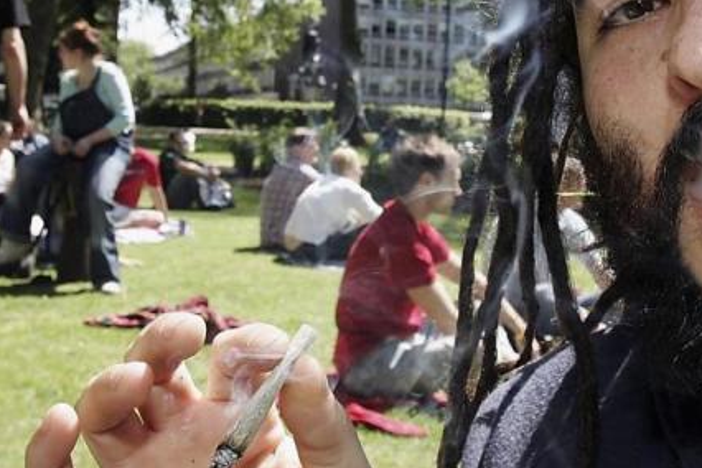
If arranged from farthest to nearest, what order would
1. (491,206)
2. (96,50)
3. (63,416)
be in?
(96,50)
(491,206)
(63,416)

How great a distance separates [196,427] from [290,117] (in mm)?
34769

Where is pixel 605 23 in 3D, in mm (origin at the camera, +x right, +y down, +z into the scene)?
(394, -327, 1601)

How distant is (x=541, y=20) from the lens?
190cm

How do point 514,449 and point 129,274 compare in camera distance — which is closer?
point 514,449

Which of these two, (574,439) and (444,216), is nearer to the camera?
(574,439)

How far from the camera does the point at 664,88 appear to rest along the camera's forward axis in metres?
1.47

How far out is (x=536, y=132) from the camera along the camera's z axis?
1932 mm

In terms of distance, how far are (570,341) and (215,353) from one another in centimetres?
59

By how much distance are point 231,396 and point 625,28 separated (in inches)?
31.2

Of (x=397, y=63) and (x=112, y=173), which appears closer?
(x=112, y=173)

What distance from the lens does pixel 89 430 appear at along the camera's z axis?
151 cm

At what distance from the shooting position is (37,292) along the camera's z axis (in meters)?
8.35

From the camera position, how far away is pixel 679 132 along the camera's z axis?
1.42 m

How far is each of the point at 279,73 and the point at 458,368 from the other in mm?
60785

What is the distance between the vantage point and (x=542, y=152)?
6.28ft

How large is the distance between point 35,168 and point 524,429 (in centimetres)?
743

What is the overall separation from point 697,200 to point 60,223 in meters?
8.16

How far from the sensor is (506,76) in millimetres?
1968

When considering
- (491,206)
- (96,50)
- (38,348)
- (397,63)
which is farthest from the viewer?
(397,63)

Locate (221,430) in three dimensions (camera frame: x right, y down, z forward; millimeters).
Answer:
(-176, 275, 1557)

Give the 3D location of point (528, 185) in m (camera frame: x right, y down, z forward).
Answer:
(0.32, -0.09, 1.92)

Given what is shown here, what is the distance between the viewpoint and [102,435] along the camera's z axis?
5.05 feet
